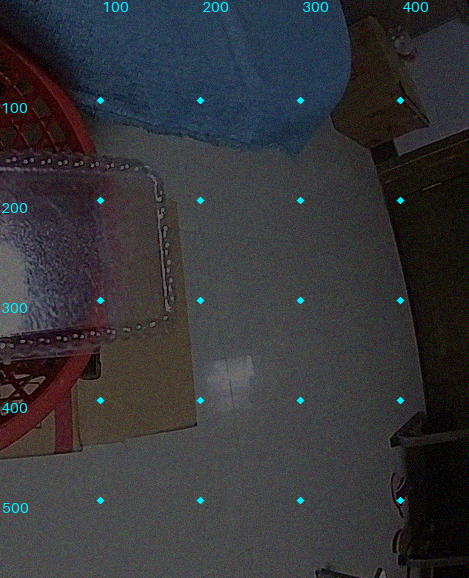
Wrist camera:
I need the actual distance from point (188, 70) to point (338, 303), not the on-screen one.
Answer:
Around 1.58 m.
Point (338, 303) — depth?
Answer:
Roughly 1.80 m from the viewpoint.
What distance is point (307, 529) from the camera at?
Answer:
Approximately 1.38 m.
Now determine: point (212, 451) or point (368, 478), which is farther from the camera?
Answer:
Farther: point (368, 478)
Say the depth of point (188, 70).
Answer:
It's 0.29 m away.
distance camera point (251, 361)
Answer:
I'd estimate 1.30 m.
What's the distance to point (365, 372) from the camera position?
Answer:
The camera is 1.88 m from point (365, 372).
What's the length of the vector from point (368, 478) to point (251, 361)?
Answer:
The distance is about 0.82 m.
